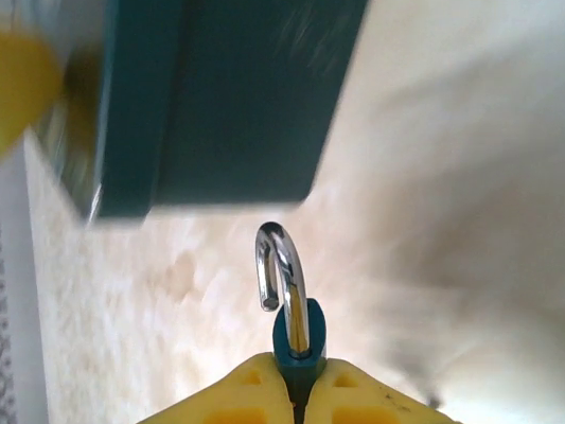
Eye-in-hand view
depth to the point at <258, 119> (m): 0.12
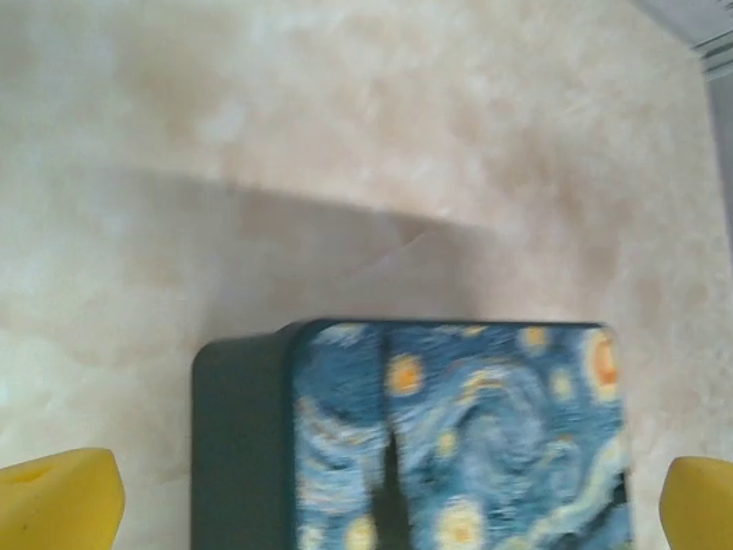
depth to the point at <537, 534> (m): 0.19
